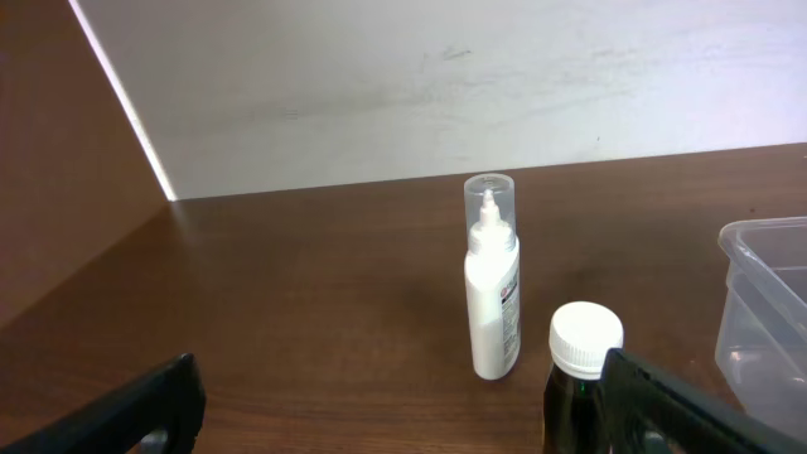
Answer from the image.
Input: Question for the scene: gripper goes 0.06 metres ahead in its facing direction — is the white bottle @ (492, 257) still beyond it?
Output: Yes.
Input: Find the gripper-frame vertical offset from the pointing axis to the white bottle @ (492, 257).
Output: Down 0.052 metres.
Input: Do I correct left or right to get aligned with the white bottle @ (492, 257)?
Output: Right.
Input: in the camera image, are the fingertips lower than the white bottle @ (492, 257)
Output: Yes.
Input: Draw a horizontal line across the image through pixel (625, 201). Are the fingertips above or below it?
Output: Below.
